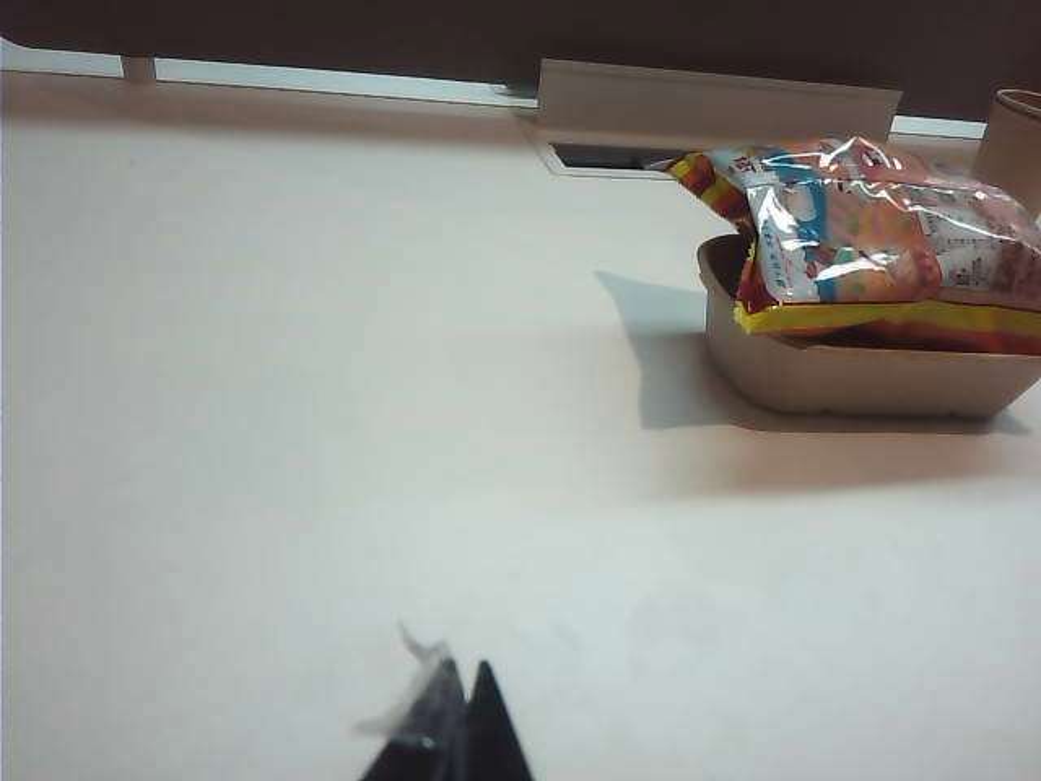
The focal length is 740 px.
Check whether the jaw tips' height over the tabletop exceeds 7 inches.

No

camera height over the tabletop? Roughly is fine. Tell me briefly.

The camera is 8 inches above the tabletop.

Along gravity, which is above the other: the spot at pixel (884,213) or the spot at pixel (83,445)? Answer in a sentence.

Of the spot at pixel (884,213) and the spot at pixel (83,445), the spot at pixel (884,213) is higher.

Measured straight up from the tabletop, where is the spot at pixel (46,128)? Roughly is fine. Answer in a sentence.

Relative to the tabletop, the height of the spot at pixel (46,128) is 0 inches.

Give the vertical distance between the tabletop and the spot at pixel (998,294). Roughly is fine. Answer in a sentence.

Measured up from the tabletop, the spot at pixel (998,294) is at 3 inches.

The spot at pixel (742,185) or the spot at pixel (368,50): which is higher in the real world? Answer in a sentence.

Of the spot at pixel (742,185) and the spot at pixel (368,50), the spot at pixel (742,185) is higher.

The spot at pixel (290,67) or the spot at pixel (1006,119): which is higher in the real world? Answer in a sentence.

Of the spot at pixel (290,67) and the spot at pixel (1006,119), the spot at pixel (1006,119) is higher.

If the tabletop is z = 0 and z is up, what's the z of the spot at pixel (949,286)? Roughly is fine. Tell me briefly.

The spot at pixel (949,286) is 3 inches above the tabletop.

